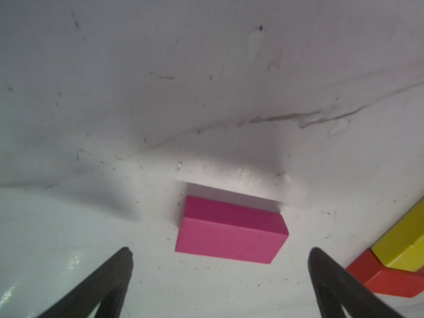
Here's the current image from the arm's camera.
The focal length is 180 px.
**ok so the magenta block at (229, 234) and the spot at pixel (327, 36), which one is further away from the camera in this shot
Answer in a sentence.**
That would be the magenta block at (229, 234).

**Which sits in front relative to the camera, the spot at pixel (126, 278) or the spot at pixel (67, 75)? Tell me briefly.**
Should be the spot at pixel (67, 75).

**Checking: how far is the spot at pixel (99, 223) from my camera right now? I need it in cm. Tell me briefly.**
Looks like 11.2 cm.

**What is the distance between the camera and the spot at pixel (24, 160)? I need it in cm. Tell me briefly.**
Estimated at 9.1 cm.

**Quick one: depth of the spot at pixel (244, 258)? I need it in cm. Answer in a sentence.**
The camera is 10.7 cm from the spot at pixel (244, 258).

